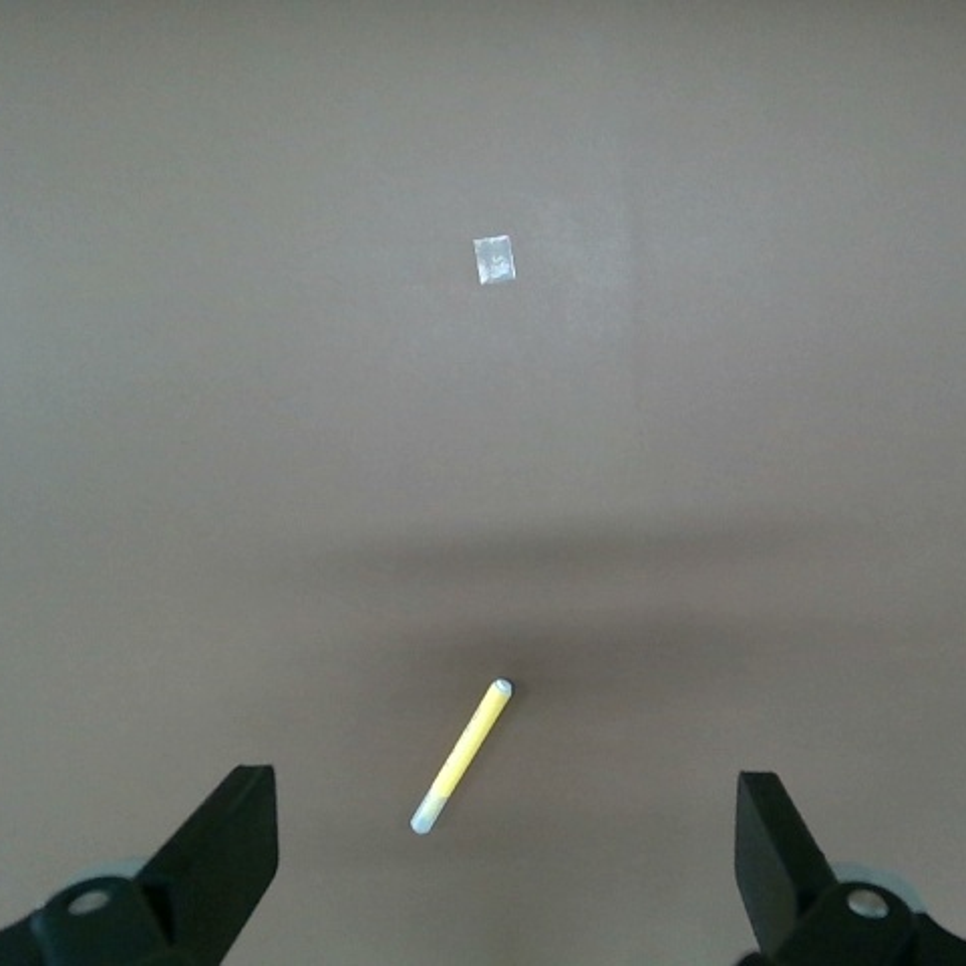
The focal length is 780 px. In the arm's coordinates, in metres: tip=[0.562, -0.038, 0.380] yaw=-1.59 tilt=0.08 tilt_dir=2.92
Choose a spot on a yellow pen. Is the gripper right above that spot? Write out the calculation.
Yellow pen: pixel (461, 755)
Spot straight below the gripper: (552, 488)
Gap right in the picture ≈ -0.068 m
Gap up in the picture ≈ -0.192 m
Picture right, in the arm's axes = (cos(yaw), sin(yaw)) = (cos(-1.59), sin(-1.59)) = (-0.019, -1.000)
Picture up, in the arm's axes = (-sin(yaw), cos(yaw)) = (1.000, -0.019)
Move = gap right × picture right + gap up × picture up = -0.068 × (-0.019, -1.000) + (-0.192) × (1.000, -0.019) = (-0.191, 0.072) m
New position = tip + move = (0.562, -0.038) + (-0.191, 0.072) = (0.371, 0.034) m
Distance to move = √((-0.191)² + 0.072²) = 0.204 m
Lined up (within 0.02 m)? 0.204 ≥ 0.02, so no
